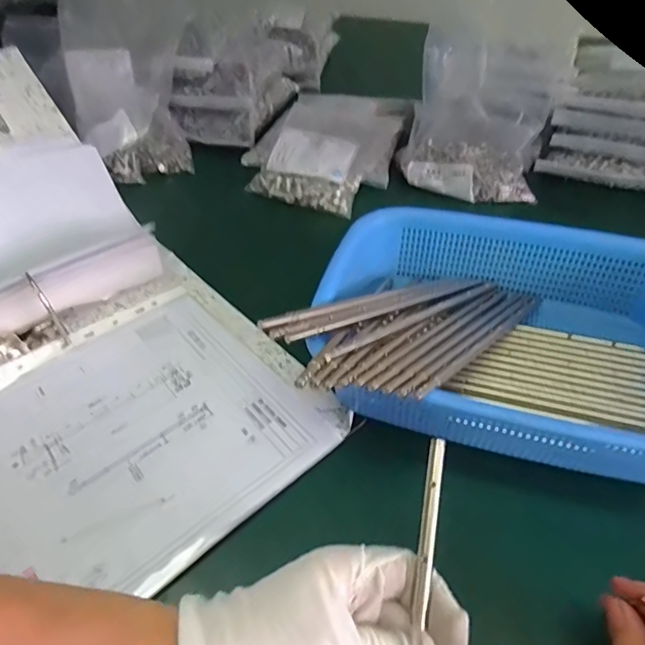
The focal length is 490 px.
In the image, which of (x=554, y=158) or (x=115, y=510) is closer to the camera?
(x=115, y=510)

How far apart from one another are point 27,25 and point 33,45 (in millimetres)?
27

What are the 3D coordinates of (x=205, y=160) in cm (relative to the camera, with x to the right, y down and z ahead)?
(-15.6, -21.6, 65.6)

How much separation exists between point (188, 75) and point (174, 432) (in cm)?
48.6

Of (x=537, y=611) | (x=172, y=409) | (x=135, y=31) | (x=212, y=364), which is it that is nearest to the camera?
(x=537, y=611)

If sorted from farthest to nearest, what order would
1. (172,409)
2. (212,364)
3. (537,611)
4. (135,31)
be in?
(135,31), (212,364), (172,409), (537,611)

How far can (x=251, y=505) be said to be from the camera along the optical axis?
325 mm

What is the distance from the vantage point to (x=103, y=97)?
2.045ft

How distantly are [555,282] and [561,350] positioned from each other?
0.239ft

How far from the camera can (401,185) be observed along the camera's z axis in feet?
1.974

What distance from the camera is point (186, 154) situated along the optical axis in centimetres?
64.2

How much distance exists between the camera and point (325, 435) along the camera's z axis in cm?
35.8

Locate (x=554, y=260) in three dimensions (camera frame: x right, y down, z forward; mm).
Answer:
(205, -54, 436)

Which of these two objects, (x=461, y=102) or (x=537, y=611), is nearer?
(x=537, y=611)

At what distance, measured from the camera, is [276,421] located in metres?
0.368

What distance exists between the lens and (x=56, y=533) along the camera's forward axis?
310mm

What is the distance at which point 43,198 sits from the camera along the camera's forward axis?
48.1 centimetres

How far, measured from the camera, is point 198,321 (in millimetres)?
451

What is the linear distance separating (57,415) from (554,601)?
369mm

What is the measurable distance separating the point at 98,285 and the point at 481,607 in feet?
1.327

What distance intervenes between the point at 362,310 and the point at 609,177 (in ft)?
1.295

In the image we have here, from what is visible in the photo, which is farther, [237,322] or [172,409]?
[237,322]

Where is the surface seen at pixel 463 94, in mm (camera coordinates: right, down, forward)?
(161, -259, 561)
